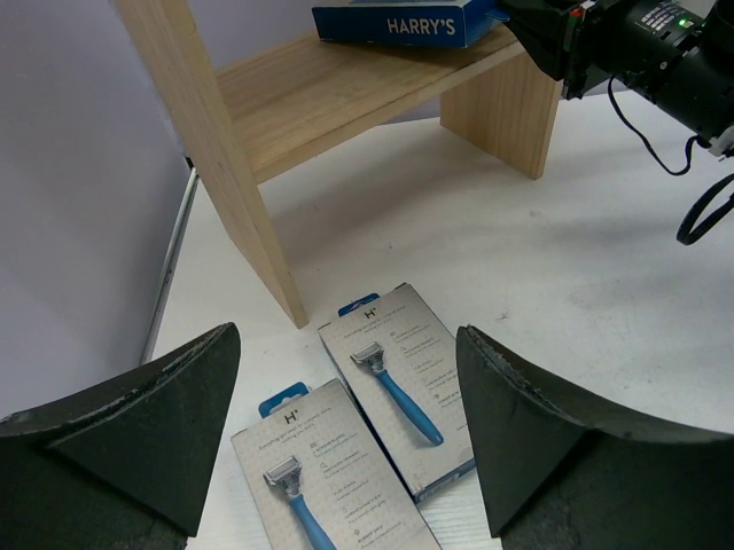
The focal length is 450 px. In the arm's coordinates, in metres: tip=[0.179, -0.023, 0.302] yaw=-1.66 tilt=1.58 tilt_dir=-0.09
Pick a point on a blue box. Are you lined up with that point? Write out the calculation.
Blue box: pixel (444, 23)
Going straight down, the gripper lands at: (400, 517)
Error right in the image ≈ 0.067 m
Error up in the image ≈ 0.343 m
Image right, in the arm's axes = (cos(yaw), sin(yaw)) = (cos(-1.66), sin(-1.66)) = (-0.089, -0.996)
Image up, in the arm's axes = (-sin(yaw), cos(yaw)) = (0.996, -0.089)
Move = error right * image right + error up * image up = 0.067 * (-0.089, -0.996) + 0.343 * (0.996, -0.089) = (0.336, -0.097) m
New position = tip + move = (0.179, -0.023) + (0.336, -0.097) = (0.515, -0.120) m
Distance to move = sqrt(0.336^2 + (-0.097)^2) = 0.350 m
Lined up (within 0.02 m)? 0.350 >= 0.02, so no
